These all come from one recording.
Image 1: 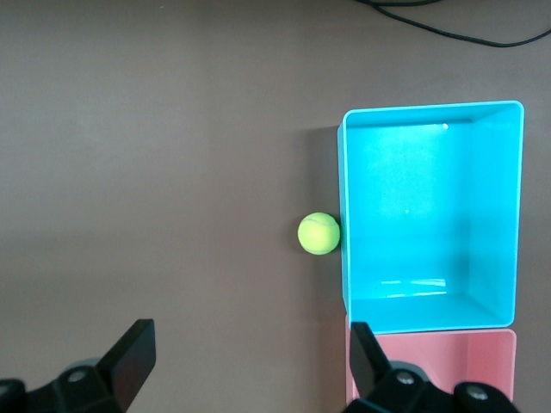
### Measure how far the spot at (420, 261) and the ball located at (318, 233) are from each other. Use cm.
Estimated: 19.6cm.

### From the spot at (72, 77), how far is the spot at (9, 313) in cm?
Roughly 42.3cm in a straight line.

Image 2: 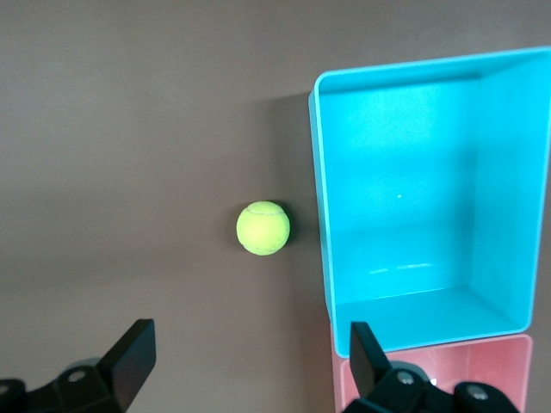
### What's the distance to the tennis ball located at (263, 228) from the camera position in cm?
Roughly 38.8cm.

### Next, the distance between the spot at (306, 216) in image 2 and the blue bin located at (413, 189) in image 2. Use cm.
Straight line: 14.9cm.

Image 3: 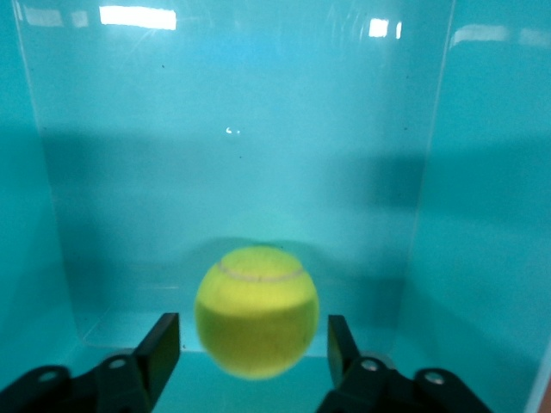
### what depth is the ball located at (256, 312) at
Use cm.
Its depth is about 17.4cm.

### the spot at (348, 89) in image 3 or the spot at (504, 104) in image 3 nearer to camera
Should be the spot at (504, 104) in image 3.

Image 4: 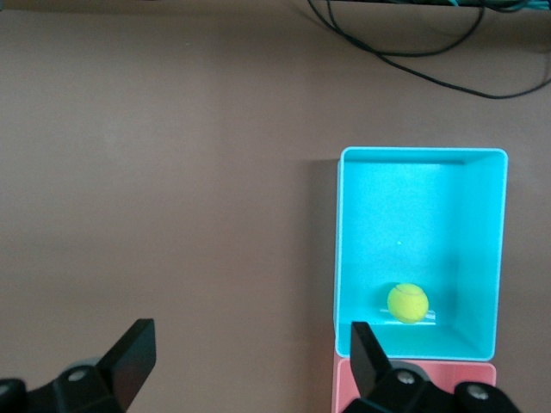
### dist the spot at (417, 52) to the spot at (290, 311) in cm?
My estimate is 50.5cm.

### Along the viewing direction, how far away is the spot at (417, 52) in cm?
Estimated at 56.8cm.

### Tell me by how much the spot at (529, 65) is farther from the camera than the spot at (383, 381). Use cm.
Just about 45.8cm.

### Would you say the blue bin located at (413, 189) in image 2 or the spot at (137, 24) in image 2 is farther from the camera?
The blue bin located at (413, 189) in image 2 lies farther out.

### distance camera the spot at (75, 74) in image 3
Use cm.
Roughly 17.4cm from the viewpoint.

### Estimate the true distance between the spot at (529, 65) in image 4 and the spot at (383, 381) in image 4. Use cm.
approx 67.5cm

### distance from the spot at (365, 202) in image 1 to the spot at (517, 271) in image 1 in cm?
roughly 29.3cm

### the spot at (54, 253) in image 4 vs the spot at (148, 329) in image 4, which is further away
That's the spot at (54, 253) in image 4.

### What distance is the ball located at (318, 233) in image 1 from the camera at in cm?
Estimated at 50.9cm.

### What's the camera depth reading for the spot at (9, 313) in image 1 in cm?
Estimated at 58.0cm.

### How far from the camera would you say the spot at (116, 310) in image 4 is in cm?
The spot at (116, 310) in image 4 sits about 61.4cm away.

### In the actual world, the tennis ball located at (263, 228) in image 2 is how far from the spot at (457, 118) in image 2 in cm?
My estimate is 28.7cm.

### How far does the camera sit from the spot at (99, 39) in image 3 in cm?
16.8cm or so.

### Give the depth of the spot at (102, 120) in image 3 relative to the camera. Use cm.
Maybe 18.1cm.

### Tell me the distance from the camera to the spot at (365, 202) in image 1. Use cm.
Estimated at 55.3cm.

